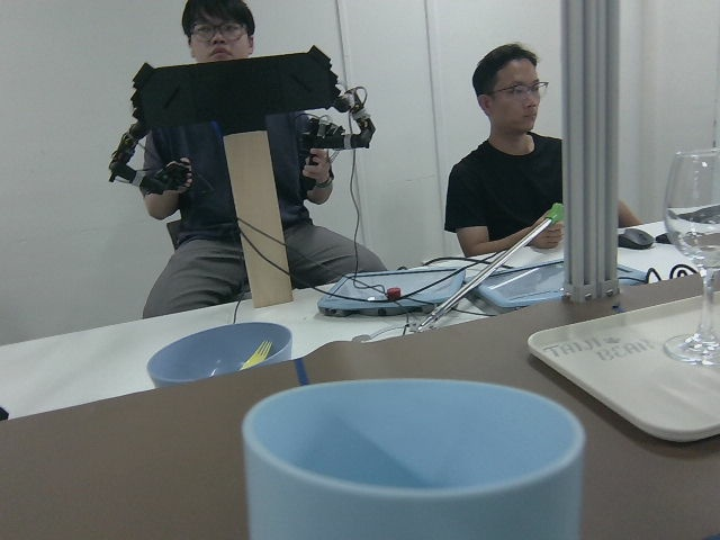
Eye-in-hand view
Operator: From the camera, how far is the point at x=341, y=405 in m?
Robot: 0.172m
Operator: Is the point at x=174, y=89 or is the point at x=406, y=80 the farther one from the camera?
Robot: the point at x=406, y=80
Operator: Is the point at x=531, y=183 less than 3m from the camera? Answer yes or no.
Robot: yes
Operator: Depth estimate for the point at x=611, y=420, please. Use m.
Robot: 0.431m
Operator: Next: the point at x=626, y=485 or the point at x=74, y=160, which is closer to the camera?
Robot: the point at x=626, y=485
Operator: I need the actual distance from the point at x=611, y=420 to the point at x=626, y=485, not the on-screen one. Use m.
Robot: 0.083m
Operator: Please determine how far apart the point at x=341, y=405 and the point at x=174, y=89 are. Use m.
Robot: 1.053m
